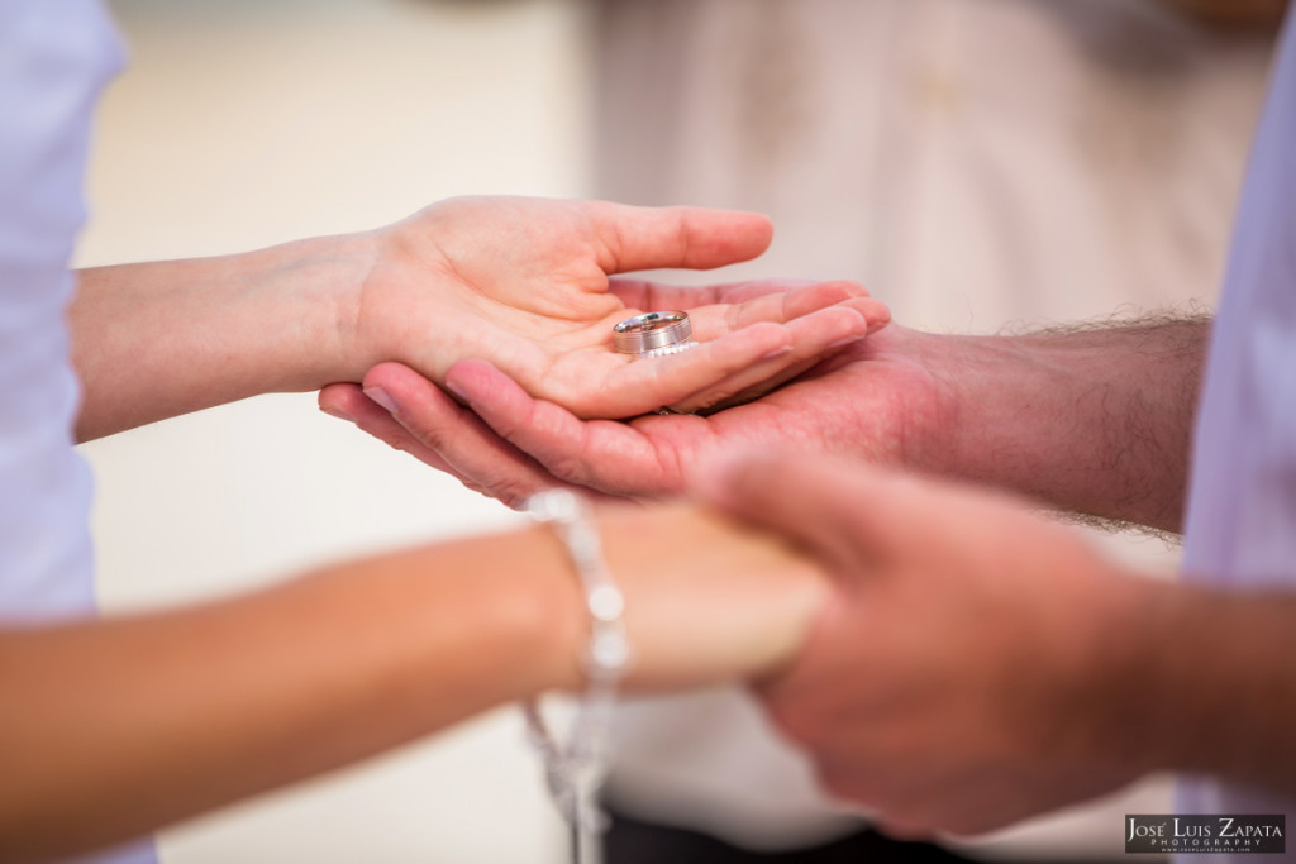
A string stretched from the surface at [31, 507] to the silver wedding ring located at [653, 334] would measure 16.8 cm.
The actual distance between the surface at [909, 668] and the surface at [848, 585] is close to 1.9 cm.
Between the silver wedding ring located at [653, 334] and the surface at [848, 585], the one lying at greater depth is the silver wedding ring located at [653, 334].
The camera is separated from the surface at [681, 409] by 41.9 cm.
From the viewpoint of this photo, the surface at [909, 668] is 28.6 cm away.
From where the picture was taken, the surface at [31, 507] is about 32.2 cm away.
